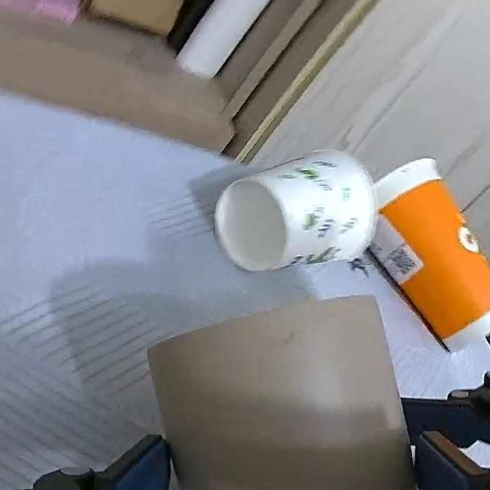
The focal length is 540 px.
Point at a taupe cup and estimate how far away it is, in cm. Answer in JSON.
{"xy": [282, 406], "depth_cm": 12.7}
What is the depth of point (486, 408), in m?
0.185
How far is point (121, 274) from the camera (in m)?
0.245
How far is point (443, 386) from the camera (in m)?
0.367
